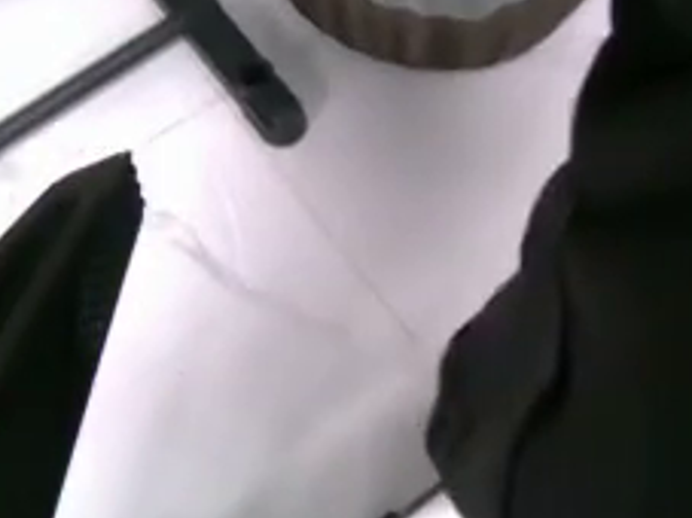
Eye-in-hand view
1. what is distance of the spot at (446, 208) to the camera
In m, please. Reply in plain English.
The distance from the camera to the spot at (446, 208) is 0.805 m.
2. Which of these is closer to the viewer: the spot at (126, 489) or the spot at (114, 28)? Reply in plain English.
Of the spot at (126, 489) and the spot at (114, 28), nearest the camera position is the spot at (126, 489).
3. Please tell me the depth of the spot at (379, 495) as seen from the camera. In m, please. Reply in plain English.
From where the picture was taken, the spot at (379, 495) is about 0.737 m away.
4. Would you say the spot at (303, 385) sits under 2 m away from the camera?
yes
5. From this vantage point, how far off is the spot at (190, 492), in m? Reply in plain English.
The camera sees the spot at (190, 492) at a depth of 0.734 m.
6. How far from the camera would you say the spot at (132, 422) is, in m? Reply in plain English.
The range from the camera to the spot at (132, 422) is 0.748 m.
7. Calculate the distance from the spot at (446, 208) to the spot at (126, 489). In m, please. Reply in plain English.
Measured in 3D, the distance from the spot at (446, 208) to the spot at (126, 489) is 0.322 m.
